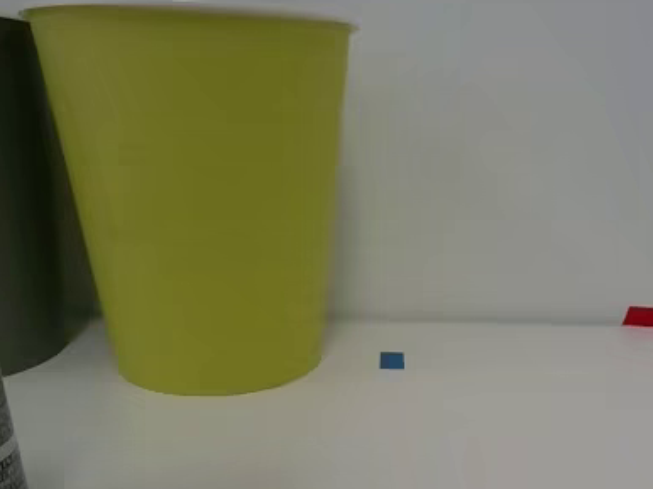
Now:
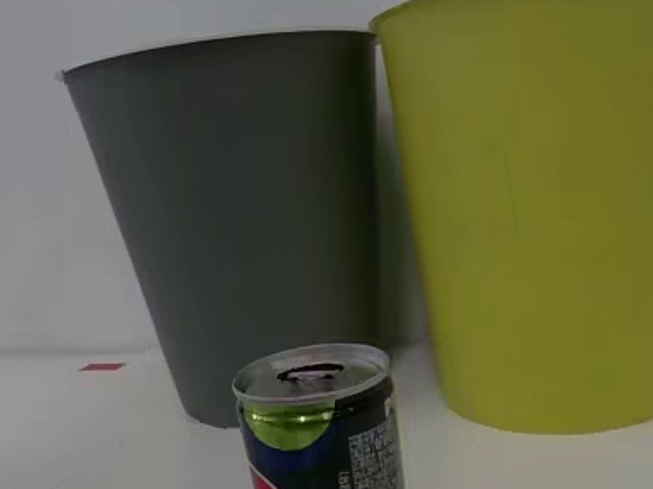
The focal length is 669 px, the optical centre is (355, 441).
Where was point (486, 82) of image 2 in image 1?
[118, 90]
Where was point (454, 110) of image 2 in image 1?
[94, 110]
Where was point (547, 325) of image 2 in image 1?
[187, 303]
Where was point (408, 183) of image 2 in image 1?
[68, 168]
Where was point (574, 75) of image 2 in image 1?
[188, 97]
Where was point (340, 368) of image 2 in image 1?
out of view
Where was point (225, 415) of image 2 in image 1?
out of view
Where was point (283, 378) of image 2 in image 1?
out of view
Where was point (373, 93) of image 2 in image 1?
[40, 78]
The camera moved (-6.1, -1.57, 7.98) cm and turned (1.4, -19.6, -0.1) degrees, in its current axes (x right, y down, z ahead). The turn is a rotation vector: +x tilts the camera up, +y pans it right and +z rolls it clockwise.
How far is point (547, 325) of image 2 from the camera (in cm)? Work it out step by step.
Same point in image 1: (187, 303)
Lens distortion: small
Corrected for the turn = (187, 303) rotated by (-1.4, 19.6, 0.1) degrees = (420, 323)
Disparity in x = 420 - 547 = -127 px
Pixels from centre = 420 - 355 = 65 px
Depth = (focal length * move right - pixels from centre * move ahead) / disparity = (669 * (-6.1) - 65 * 7.98) / (-127) = (-4080.9 - 518.7) / (-127) = -4599.6 / (-127) = 36.2 cm
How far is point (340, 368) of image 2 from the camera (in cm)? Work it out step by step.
Same point in image 1: out of view, so can't triangulate
Depth by eye ~ 21.7 cm
